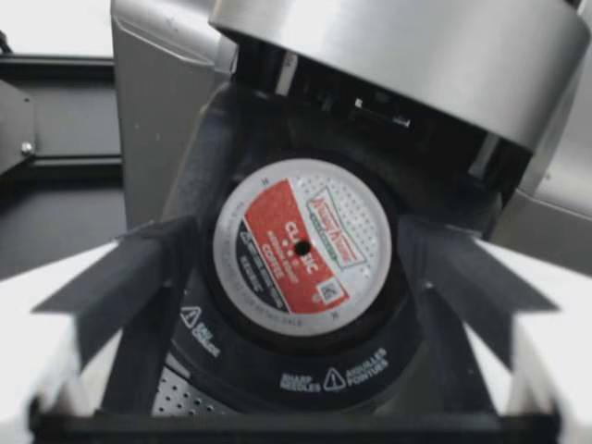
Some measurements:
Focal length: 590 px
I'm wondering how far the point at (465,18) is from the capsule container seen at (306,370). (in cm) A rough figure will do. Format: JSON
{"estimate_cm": 10}
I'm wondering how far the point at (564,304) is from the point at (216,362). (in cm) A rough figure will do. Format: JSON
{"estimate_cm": 11}
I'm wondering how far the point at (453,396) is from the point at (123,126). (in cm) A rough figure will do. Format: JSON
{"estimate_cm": 21}
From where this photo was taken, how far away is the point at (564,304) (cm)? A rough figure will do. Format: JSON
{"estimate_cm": 7}
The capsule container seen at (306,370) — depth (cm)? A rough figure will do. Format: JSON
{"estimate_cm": 17}
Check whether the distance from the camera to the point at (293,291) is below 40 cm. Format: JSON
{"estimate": true}
